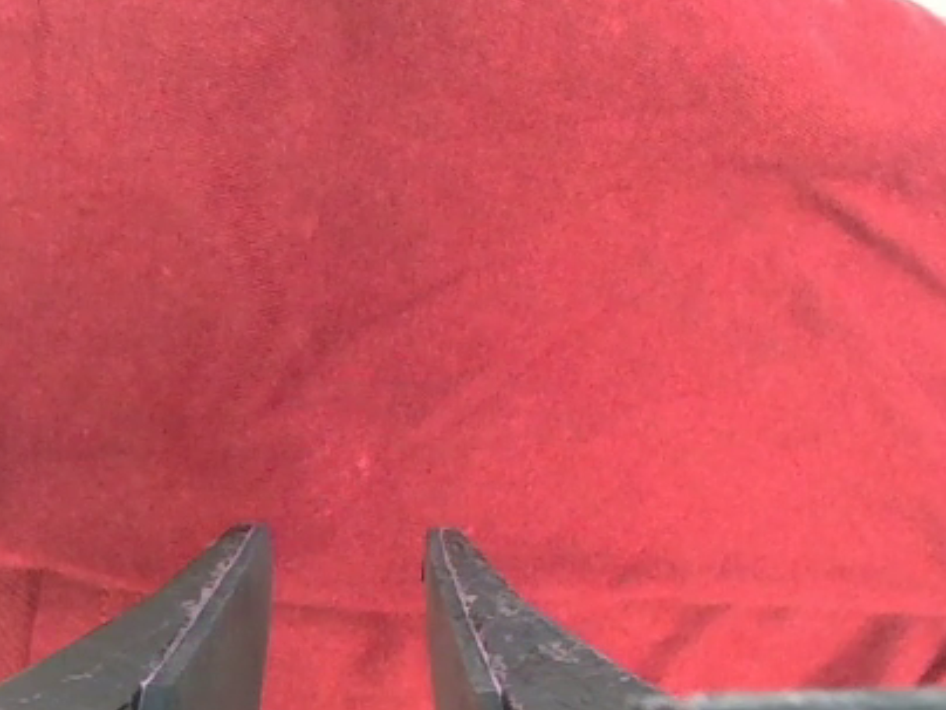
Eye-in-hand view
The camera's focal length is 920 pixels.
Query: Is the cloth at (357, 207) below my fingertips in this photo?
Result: No.
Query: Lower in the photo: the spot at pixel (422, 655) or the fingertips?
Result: In the photo, the spot at pixel (422, 655) appears lower than the fingertips.
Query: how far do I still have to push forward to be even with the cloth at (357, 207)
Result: The cloth: 6.3 centimetres.
